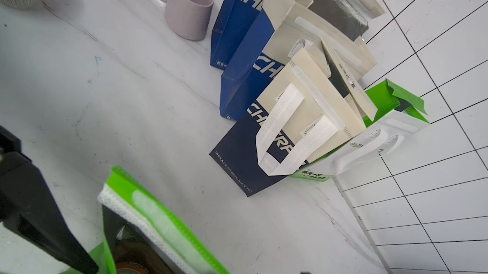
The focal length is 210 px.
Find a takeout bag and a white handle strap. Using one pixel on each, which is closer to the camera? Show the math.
Takeout bag: pixel (287, 28), depth ≈ 31.9 cm
White handle strap: pixel (349, 160), depth ≈ 41.5 cm
Compare the depths: 31.9 < 41.5
Answer: takeout bag
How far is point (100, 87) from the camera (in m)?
0.377
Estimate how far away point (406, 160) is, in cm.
50.3
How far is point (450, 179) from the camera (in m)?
0.458
